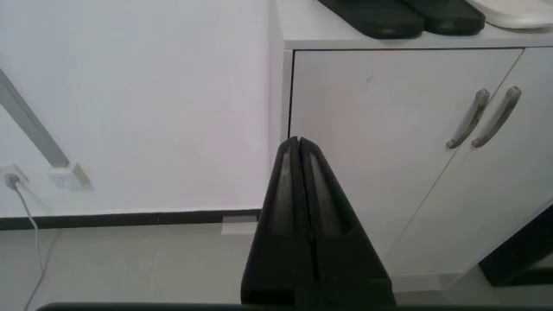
Q: Quick one: depth of point (x=240, y=41)? Answer in cm. Return JSON.
A: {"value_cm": 52.1}
Q: If I'm looking through this camera, how far away is point (x=435, y=263)? Answer in cm. Return JSON.
A: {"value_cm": 66.1}
Q: Which is farther out, point (x=143, y=291) or point (x=441, y=20)? Return JSON.
A: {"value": "point (x=143, y=291)"}
Q: Seen from the camera, which is farther off, point (x=245, y=71) or point (x=23, y=298)? Return JSON.
A: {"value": "point (x=23, y=298)"}
Q: Estimate how far from the lens point (x=29, y=209) is. Answer in cm. Return JSON.
A: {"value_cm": 82.2}
Q: Say how far point (x=245, y=71) is from point (x=441, y=20). Answer in cm. Return JSON.
A: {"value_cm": 36.7}
